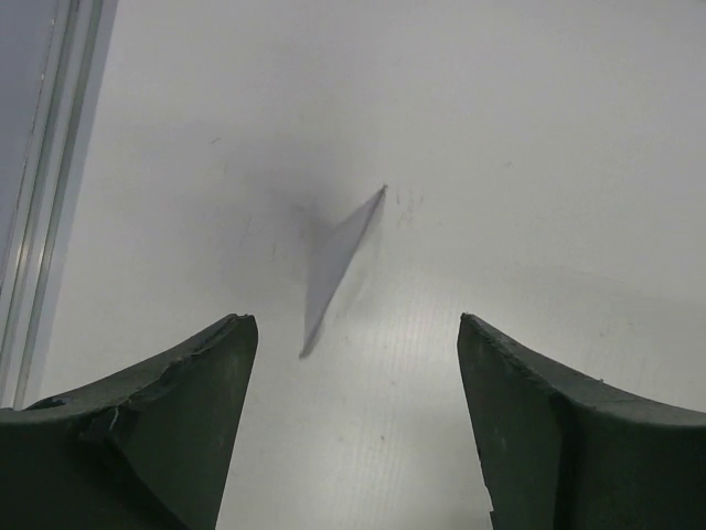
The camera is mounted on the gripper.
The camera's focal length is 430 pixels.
what depth is pixel (285, 170) at
358 mm

From this vantage point, how far off is pixel (466, 160)?
364 mm

Give me the depth of pixel (432, 460).
368 mm

Give the depth of pixel (539, 331) relative to the camera.
369 mm

What is the depth value of pixel (66, 193)?
352 mm

Is pixel (397, 346) more than 710 mm from where the picture was taken? Answer yes or no.
no

Tell me the distance from the viewpoint to pixel (483, 242).
366 mm

